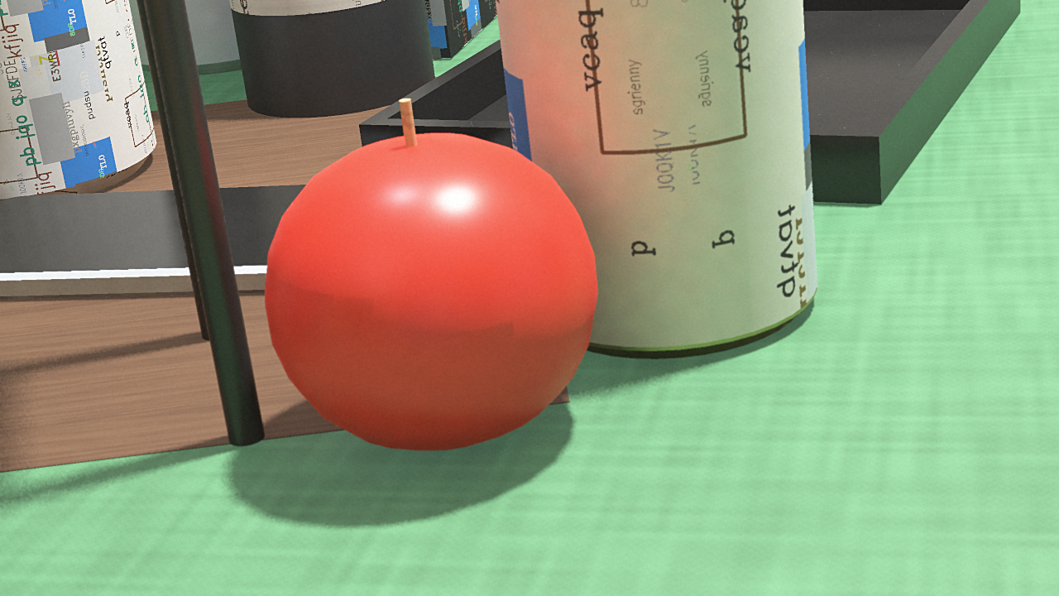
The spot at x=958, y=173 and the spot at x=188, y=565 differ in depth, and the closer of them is the spot at x=188, y=565.
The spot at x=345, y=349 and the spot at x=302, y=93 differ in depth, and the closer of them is the spot at x=345, y=349.
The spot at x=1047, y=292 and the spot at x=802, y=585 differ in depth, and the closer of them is the spot at x=802, y=585.
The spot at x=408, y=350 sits 35.4 centimetres from the camera.
